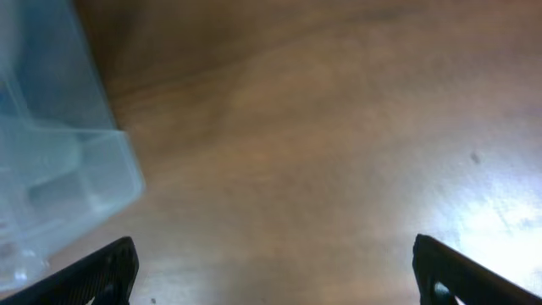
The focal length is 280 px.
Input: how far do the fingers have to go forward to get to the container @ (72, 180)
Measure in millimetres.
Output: Around 197 mm forward.
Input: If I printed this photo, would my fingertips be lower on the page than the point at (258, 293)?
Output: No.
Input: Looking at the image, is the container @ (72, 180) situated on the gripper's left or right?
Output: Should be left.
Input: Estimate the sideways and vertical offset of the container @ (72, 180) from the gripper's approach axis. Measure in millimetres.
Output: Go 227 mm left and 89 mm down.
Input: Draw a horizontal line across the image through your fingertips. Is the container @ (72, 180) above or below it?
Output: The container @ (72, 180) appears above the fingertips in the image.
